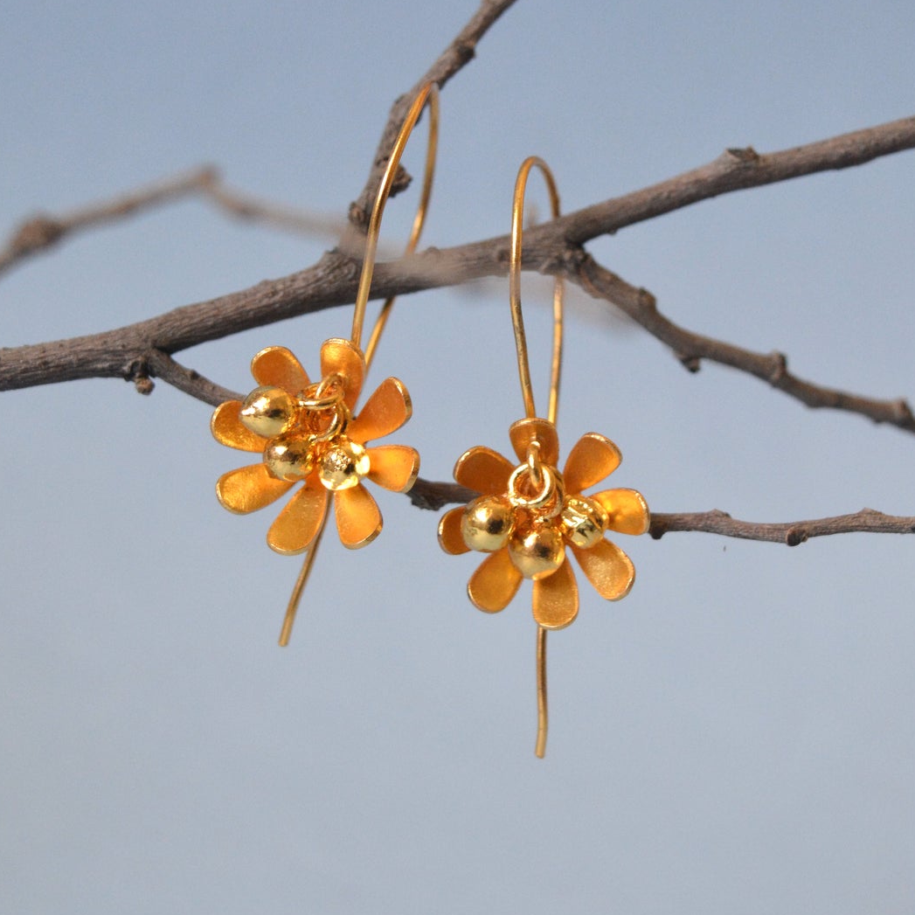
the orange enamel flower located at (315, 446) breadth - 0.6 inches
range to the orange enamel flower located at (315, 446) - 7.6 inches
length of the curved ear hook located at (523, 359) - 1.9 inches
d(the orange enamel flower located at (315, 446), the curved ear hook located at (523, 359)) - 0.7 inches
